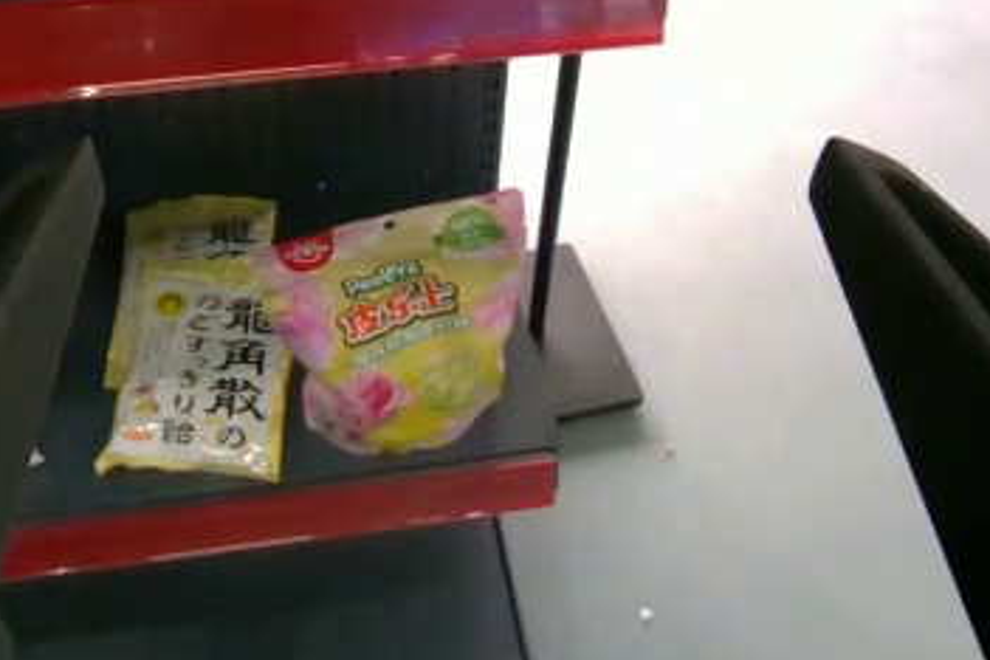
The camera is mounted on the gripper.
- 9.8 cm wide hole, the snack bags pass or not
Answer in JSON.
- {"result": false}
- depth from camera for the snack bags
In cm, please. Round it. Answer in JSON.
- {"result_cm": 60}
